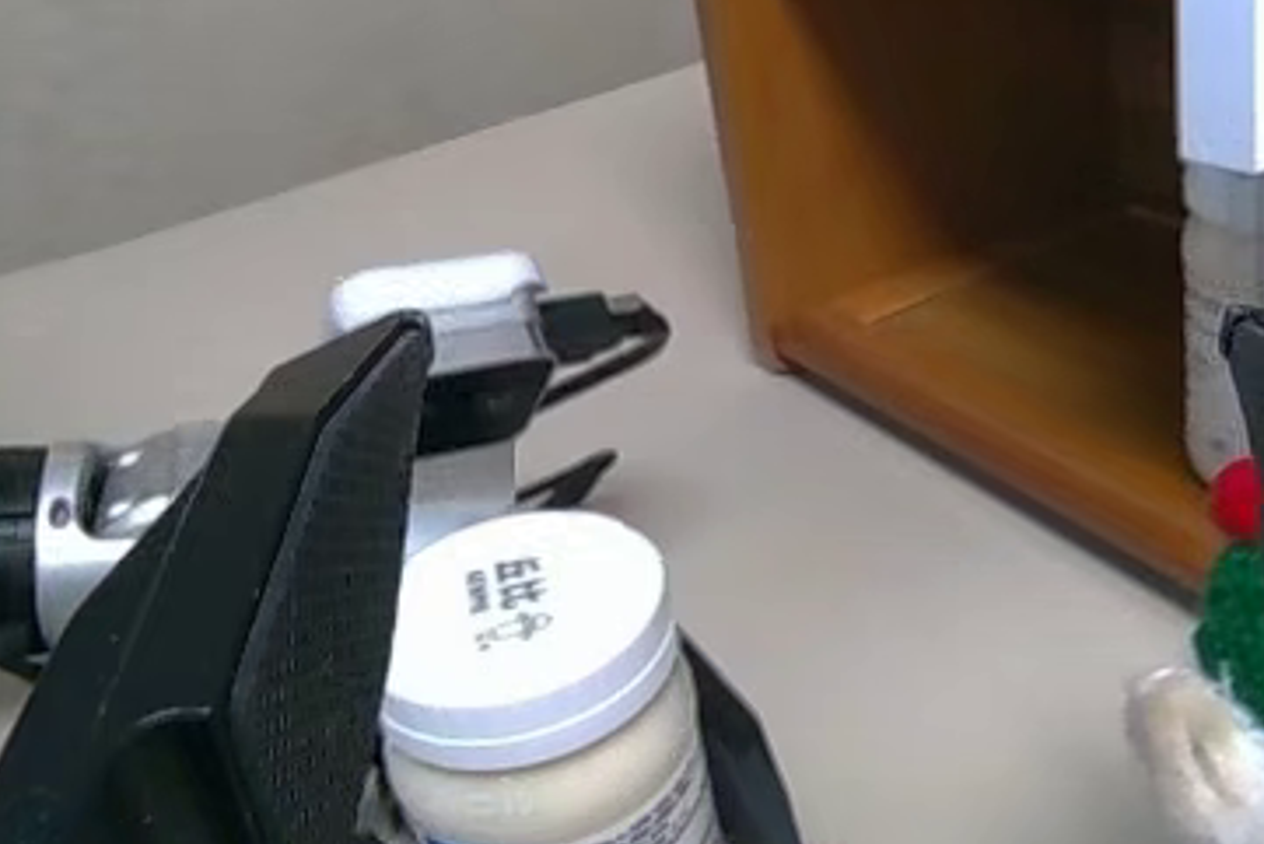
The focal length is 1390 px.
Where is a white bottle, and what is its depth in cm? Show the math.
Pixel: (544, 751)
Opposite edges: (389, 783), (694, 721)
Span in pixels = √((694 − 389)² + (783 − 721)²) = 311 px
True span ≈ 5.7 cm
Distance = focal length × true span / span in pixels = 1390 × 5.7 / 311 = 25.5 cm
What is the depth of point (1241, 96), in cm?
27.1
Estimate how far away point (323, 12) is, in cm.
96.9
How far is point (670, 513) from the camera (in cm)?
44.0
